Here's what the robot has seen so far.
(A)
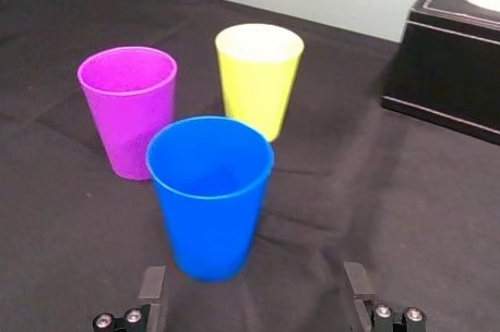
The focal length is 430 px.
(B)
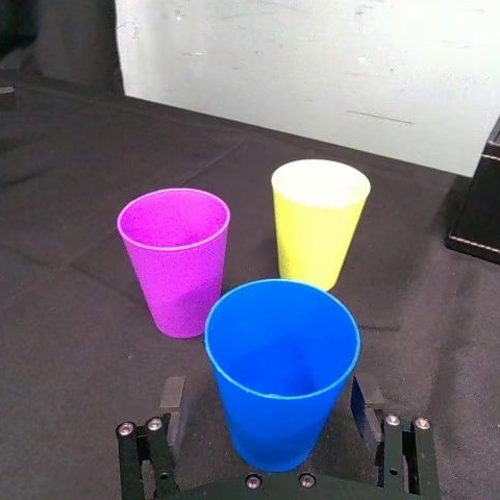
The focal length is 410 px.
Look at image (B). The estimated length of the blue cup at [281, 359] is 85 millimeters.
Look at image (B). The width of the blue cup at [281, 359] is 60 millimeters.
